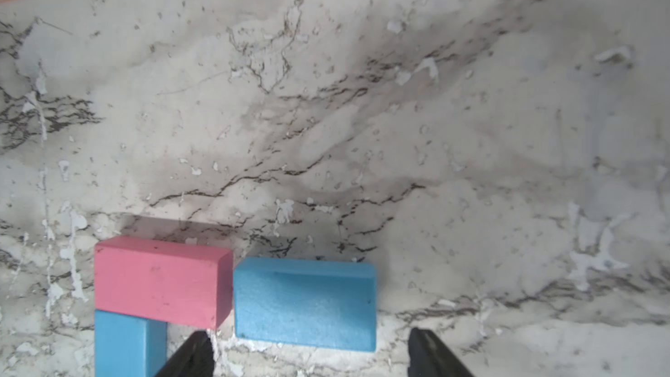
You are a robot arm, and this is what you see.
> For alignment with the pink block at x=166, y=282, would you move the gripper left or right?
left
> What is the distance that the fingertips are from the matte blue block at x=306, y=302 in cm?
2.1
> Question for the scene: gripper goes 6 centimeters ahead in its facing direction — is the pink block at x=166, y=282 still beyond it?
nope
